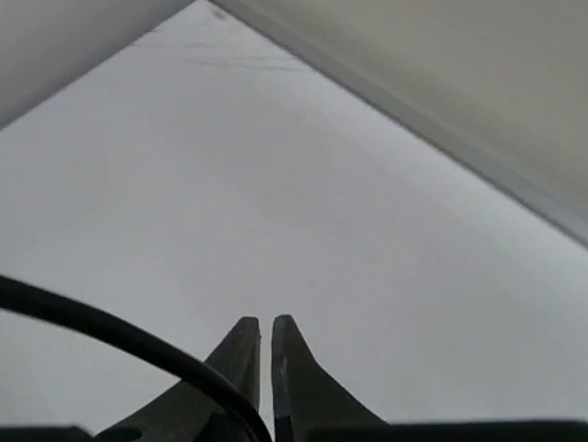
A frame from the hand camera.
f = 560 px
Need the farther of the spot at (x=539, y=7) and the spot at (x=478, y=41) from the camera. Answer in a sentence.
The spot at (x=478, y=41) lies farther out.

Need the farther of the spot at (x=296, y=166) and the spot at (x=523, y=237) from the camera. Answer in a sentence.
The spot at (x=296, y=166) lies farther out.

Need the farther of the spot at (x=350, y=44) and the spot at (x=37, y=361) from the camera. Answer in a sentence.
The spot at (x=350, y=44) lies farther out.

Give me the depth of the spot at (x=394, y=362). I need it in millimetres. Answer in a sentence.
It's about 469 millimetres away.

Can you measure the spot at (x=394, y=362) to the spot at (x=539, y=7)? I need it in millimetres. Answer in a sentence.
The distance is about 306 millimetres.

